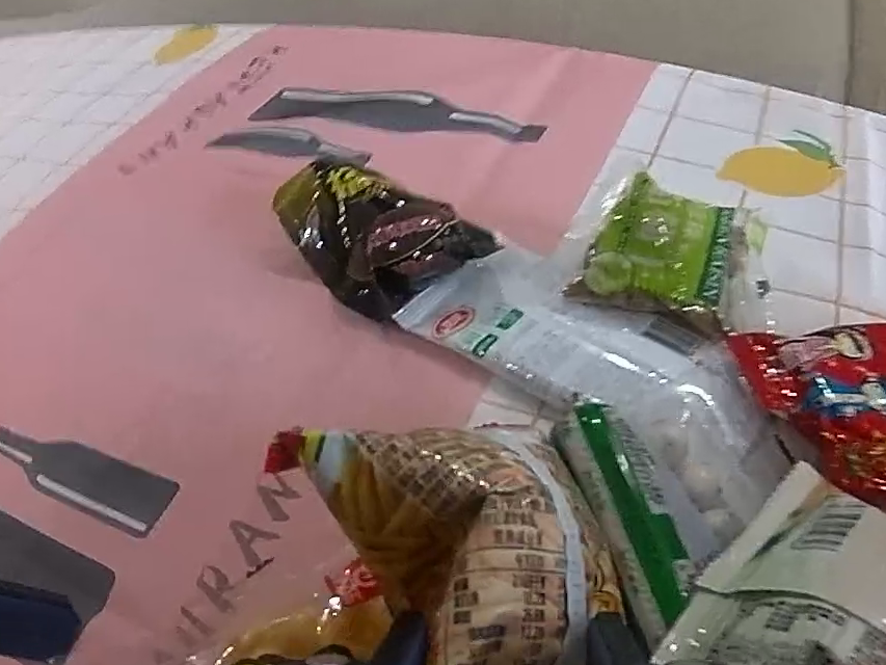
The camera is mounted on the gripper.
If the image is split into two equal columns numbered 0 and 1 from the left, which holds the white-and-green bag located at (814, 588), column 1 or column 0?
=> column 1
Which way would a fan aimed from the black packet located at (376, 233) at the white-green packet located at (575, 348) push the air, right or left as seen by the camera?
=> right
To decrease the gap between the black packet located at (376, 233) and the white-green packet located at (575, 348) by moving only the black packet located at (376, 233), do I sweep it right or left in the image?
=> right
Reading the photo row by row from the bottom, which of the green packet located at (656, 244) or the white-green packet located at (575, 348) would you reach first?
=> the white-green packet
